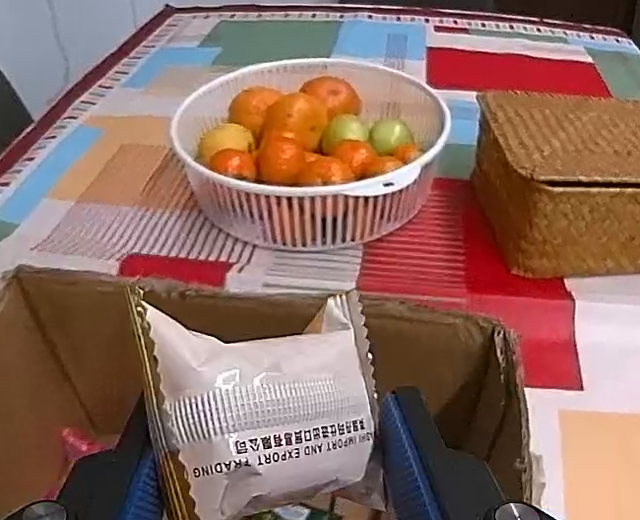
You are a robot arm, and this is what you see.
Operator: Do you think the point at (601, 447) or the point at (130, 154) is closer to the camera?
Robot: Should be the point at (601, 447).
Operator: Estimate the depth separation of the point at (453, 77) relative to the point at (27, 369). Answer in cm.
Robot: About 50.1 centimeters further away.
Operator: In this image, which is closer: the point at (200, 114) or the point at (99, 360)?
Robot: I'd say the point at (99, 360).
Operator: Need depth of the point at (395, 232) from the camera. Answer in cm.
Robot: Roughly 52.7 centimeters.
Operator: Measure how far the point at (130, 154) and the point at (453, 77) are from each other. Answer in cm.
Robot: They're about 43.4 centimeters apart.
